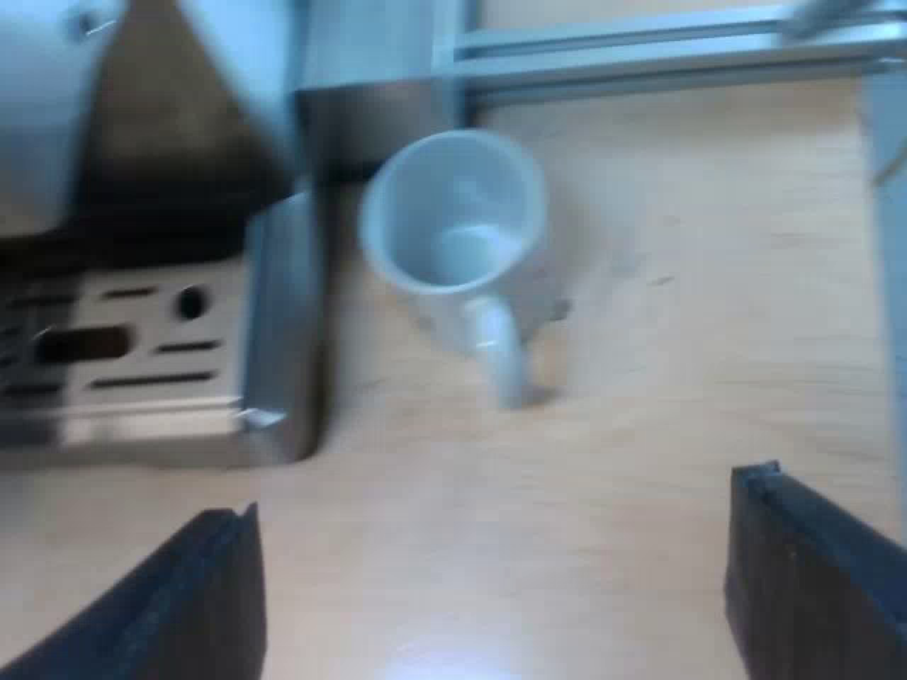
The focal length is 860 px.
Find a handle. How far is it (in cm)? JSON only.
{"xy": [496, 333], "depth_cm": 38.6}
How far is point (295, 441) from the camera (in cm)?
44.1
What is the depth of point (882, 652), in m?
0.077
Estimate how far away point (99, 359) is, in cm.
44.0
